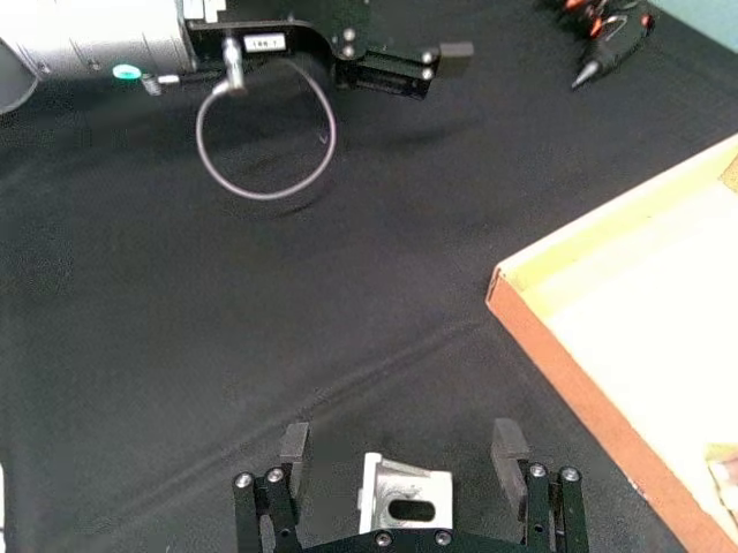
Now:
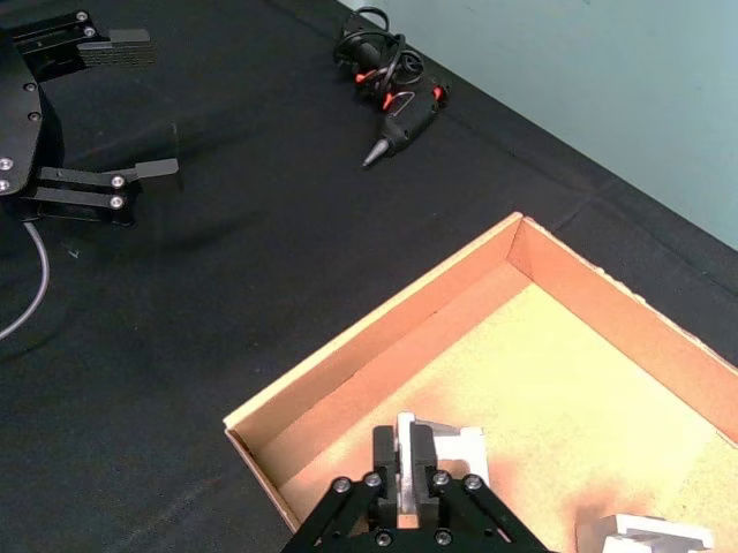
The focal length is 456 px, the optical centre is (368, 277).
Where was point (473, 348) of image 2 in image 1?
[686, 251]
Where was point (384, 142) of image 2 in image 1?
[595, 65]
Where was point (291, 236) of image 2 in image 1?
[507, 142]
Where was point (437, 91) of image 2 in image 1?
[644, 20]
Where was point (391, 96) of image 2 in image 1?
[600, 22]
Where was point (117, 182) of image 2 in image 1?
[426, 58]
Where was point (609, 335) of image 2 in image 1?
out of view
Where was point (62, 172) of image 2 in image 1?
[390, 48]
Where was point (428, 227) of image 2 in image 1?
[635, 146]
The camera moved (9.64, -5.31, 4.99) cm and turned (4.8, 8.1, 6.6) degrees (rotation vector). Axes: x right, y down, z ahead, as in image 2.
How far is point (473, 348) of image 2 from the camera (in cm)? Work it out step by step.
Match in image 1: (686, 251)
Lens distortion: small
With the camera's turn undone = (686, 251) rotated by (-4.8, -8.1, -6.6) degrees = (595, 260)
Disparity in x = 595 - 473 = 122 px
Pixels from centre = 595 - 368 = 227 px
Depth = (focal length × move right - pixels from centre × move ahead) / disparity = (456 × 9.64 - 227 × 4.99) / 122 = (4395.84 - 1132.73) / 122 = 3263.11 / 122 = 26.7 cm
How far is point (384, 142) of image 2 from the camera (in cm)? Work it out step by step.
Match in image 1: (595, 65)
Lens distortion: small
With the camera's turn undone = (595, 65) rotated by (-4.8, -8.1, -6.6) degrees = (492, 101)
Disparity in x = 492 - 384 = 108 px
Pixels from centre = 492 - 368 = 124 px
Depth = (focal length × move right - pixels from centre × move ahead) / disparity = (456 × 9.64 - 124 × 4.99) / 108 = (4395.84 - 618.76) / 108 = 3777.08 / 108 = 35.0 cm
